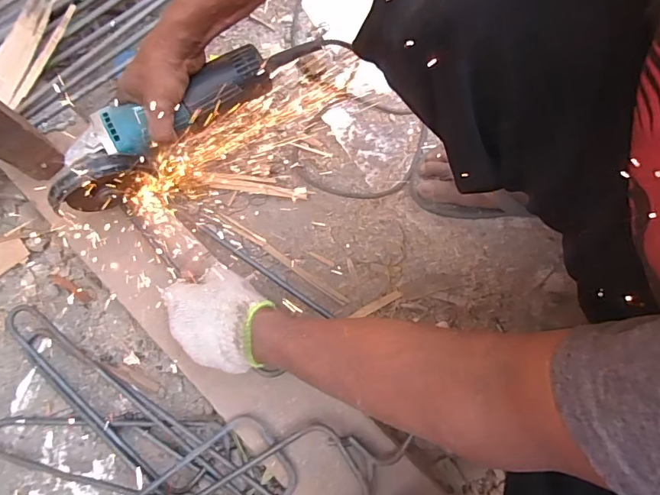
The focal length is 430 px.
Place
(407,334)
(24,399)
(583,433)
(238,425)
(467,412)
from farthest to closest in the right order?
(24,399) → (238,425) → (407,334) → (467,412) → (583,433)

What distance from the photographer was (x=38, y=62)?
52.8 cm

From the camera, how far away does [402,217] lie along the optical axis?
0.592m

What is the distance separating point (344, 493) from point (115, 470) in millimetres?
279

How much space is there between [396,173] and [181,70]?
30.6 cm

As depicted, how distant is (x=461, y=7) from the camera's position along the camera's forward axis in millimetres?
238

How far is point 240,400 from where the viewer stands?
0.474m

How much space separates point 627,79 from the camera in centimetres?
26.1

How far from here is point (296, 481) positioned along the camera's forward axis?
0.460 metres

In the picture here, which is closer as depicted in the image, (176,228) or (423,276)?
(176,228)

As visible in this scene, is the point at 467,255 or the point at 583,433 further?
the point at 467,255

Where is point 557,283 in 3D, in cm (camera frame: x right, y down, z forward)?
(29.4, 4.7, 58.0)

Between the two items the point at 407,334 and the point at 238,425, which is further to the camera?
the point at 238,425

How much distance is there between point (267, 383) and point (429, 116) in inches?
13.01

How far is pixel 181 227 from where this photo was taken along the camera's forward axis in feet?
1.660

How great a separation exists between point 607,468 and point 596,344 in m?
0.055

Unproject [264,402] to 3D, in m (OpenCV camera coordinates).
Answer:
(-0.073, 0.171, 0.476)

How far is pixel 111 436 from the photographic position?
1.622 feet

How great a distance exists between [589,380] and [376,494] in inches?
12.71

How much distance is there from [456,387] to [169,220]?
37.0cm

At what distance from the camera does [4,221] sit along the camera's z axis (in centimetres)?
56.2

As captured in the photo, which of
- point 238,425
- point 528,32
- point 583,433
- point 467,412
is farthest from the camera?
point 238,425

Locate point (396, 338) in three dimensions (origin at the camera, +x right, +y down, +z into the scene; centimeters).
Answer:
(4.9, 6.8, 32.7)
